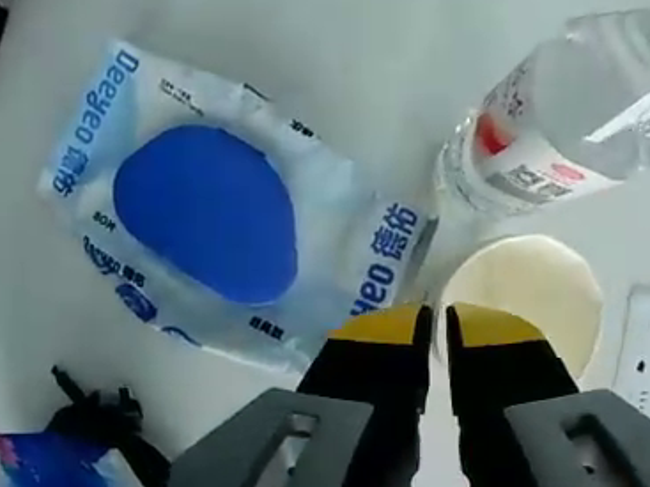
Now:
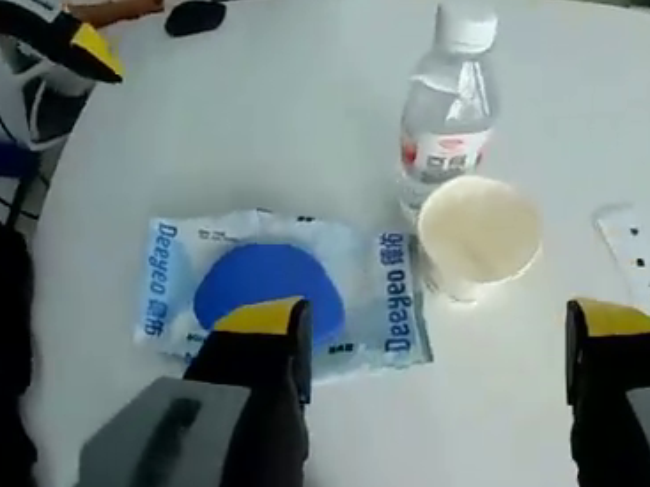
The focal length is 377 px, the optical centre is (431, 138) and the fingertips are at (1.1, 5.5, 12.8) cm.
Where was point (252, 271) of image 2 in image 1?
[201, 167]
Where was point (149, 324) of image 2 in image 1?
[60, 177]
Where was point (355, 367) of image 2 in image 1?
[275, 360]
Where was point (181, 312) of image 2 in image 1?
[99, 178]
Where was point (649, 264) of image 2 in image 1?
[646, 371]
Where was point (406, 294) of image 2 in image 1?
[381, 307]
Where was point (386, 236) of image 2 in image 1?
[397, 209]
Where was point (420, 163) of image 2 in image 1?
[502, 162]
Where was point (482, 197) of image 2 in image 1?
[558, 269]
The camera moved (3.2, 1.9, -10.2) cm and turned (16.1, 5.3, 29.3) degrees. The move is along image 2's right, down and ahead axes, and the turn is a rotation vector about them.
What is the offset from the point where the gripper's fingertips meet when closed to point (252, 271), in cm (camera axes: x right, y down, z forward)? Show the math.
Match in image 1: (201, 167)
Lens distortion: large, but it has little effect on this depth
Without the rotation = (201, 167) rotated by (-16.1, -5.3, -29.3) degrees = (203, 424)
Parallax in y = 424 - 271 = 153 px
Pixels from centre = 424 - 138 = 286 px
Depth = (focal length · move down - pixels from centre · move ahead) / parallax = (377 · 1.9 - 286 · (-10.2)) / 153 = (716.3 - (-2917.2)) / 153 = 3633.5 / 153 = 23.7 cm
Right of the camera ≈ -12.9 cm
Down from the camera ≈ 9.7 cm
From the fingertips = (right, down, depth) - fingertips = (-12.9, 9.7, 23.7) - (1.1, 5.5, 12.8) = (-14.0, 4.2, 10.9) cm
If I closed now, would that point be between the fingertips? no
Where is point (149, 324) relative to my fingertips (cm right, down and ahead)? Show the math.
Match in image 1: (60, 177)
Lens distortion: too large to triangulate
Estimated depth ≈ 19.0 cm
Right of the camera ≈ -20.5 cm
Down from the camera ≈ 13.6 cm
From the fingertips = (right, down, depth) - fingertips = (-20.5, 13.6, 19.0) - (1.1, 5.5, 12.8) = (-21.6, 8.1, 6.2) cm
If I closed now, would that point be between the fingertips? no
